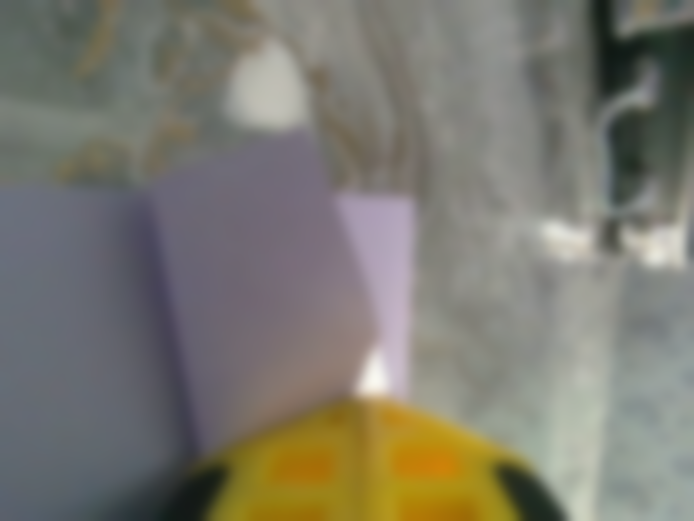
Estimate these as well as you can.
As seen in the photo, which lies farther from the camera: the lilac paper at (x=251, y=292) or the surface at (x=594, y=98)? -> The surface at (x=594, y=98)
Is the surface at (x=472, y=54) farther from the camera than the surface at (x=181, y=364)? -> Yes
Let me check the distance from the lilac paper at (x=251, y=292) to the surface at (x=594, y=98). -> 0.31 metres
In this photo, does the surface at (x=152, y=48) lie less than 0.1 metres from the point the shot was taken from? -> Yes
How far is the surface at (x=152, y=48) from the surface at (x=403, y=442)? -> 0.07 metres
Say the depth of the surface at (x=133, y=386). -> 0.06 metres
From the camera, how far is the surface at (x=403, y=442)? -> 0.07 metres
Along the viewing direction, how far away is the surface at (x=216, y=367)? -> 0.07 metres
